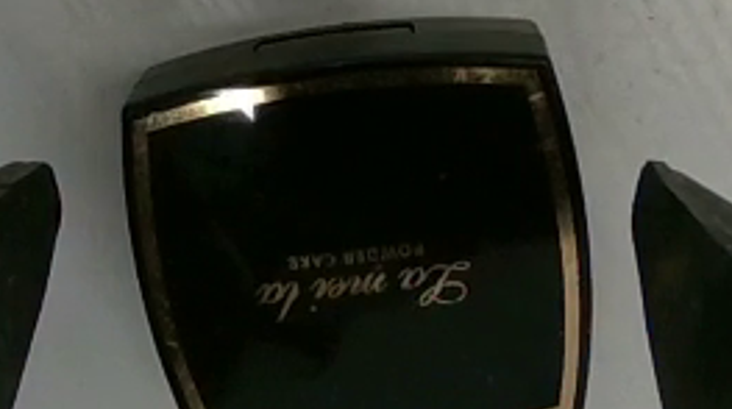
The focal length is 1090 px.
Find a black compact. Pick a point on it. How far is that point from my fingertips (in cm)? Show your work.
Where the fingertips would meet: at (341, 193), depth ≈ 14.9 cm
Black compact: at (360, 210), depth ≈ 15.7 cm
Forward = object depth - fingertip depth = 15.7 - 14.9 = 0.8 cm
Right of the fingertips ≈ 0.2 cm
Down from the fingertips ≈ 0.3 cm
Distance = sqrt(forward^2 + right^2 + down^2) = sqrt(0.8^2 + 0.2^2 + 0.3^2) = 0.9 cm
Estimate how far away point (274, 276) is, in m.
0.160
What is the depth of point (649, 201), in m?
0.146
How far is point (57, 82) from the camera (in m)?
0.171
